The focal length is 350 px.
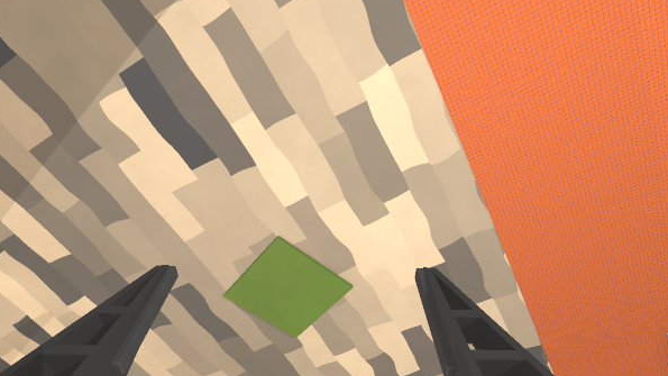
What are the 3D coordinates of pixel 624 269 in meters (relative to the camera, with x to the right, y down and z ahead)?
(1.086, 0.307, 1.326)

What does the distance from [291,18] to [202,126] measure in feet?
0.351

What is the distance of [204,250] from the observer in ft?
1.067

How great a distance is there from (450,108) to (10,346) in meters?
1.061

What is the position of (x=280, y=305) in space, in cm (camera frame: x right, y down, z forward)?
(-5.5, 12.0, 35.2)

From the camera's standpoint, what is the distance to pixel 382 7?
23.9 cm

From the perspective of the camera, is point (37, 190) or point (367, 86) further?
point (37, 190)

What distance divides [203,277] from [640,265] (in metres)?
1.612

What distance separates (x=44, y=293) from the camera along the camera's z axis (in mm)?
345

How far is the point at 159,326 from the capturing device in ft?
1.205

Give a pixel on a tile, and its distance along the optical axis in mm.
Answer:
[287, 287], 342 mm

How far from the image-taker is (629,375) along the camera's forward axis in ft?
5.218

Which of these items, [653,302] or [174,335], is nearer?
[174,335]

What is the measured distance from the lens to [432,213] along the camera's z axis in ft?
1.022

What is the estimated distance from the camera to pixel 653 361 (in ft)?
5.094

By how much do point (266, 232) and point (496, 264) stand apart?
0.728 ft

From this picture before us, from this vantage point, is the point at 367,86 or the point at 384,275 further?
the point at 384,275

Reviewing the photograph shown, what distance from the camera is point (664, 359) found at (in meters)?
1.547
